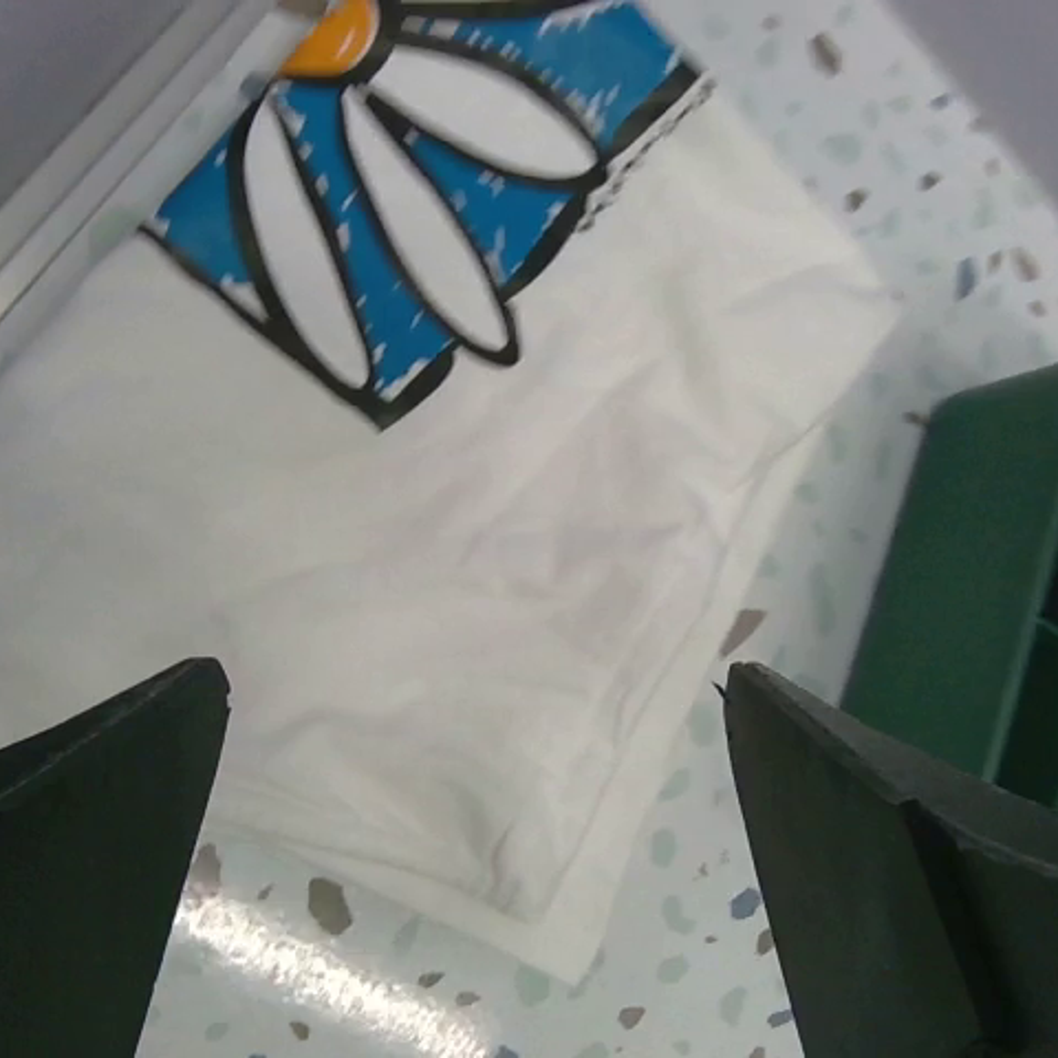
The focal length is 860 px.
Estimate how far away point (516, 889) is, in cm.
30.2
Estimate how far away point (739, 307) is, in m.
0.34
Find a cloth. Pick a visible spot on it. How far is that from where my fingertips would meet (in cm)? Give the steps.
Where the fingertips would meet: pixel (473, 678), depth ~ 14.8 cm
Cloth: pixel (406, 435), depth ~ 28.7 cm
Forward = object depth - fingertip depth = 28.7 - 14.8 = 13.9 cm
Right of the fingertips ~ -3.0 cm
Down from the fingertips ~ -5.8 cm
Distance = sqrt(forward**2 + right**2 + down**2) = sqrt(13.9**2 + (-3.0)**2 + (-5.8)**2) = 15.4 cm
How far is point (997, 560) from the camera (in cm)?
32.1
